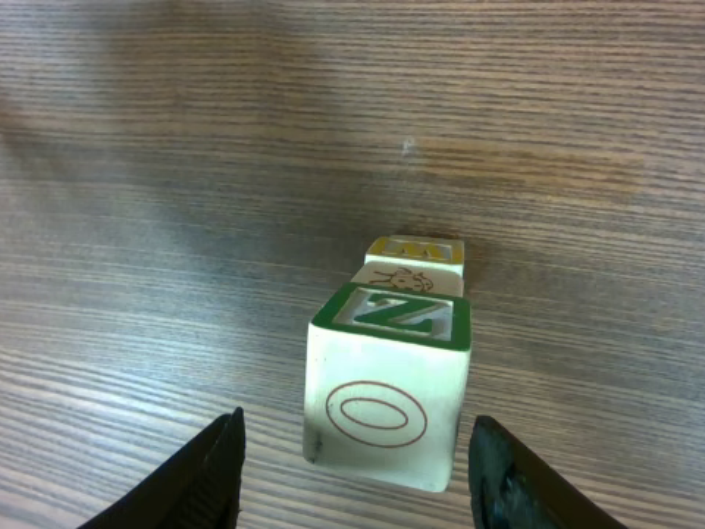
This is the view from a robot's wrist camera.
the surface at (x=545, y=21) depth (from camera) (mm) = 171
viewer distance to the surface at (x=331, y=447) (mm) = 97
the surface at (x=62, y=24) distance to camera (mm) = 214
